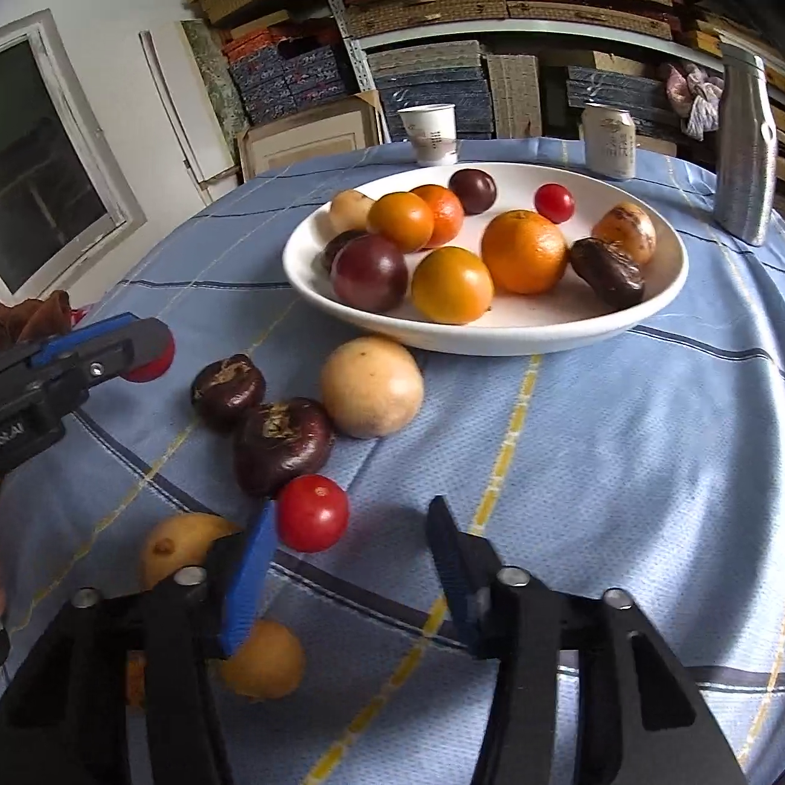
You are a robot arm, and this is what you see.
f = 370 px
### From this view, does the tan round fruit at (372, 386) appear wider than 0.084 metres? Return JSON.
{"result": false}

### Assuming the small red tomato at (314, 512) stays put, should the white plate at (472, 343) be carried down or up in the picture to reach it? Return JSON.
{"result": "down"}

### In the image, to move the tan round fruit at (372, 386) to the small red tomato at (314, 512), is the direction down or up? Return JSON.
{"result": "down"}

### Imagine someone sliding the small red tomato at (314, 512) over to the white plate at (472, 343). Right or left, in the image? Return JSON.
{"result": "right"}

